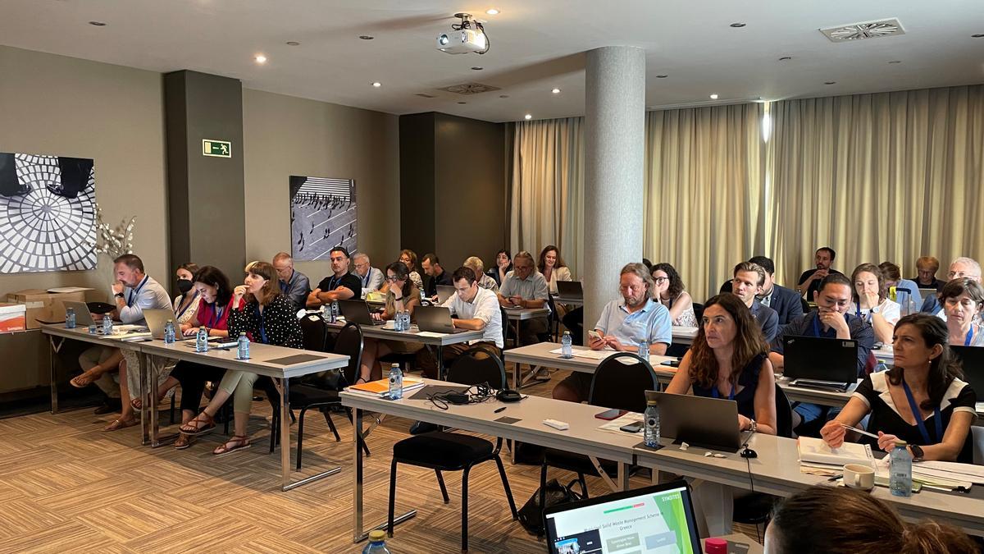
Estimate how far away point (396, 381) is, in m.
3.768
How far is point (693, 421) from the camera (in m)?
2.881
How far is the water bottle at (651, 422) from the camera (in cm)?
292.0
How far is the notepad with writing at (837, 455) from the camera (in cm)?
269.2
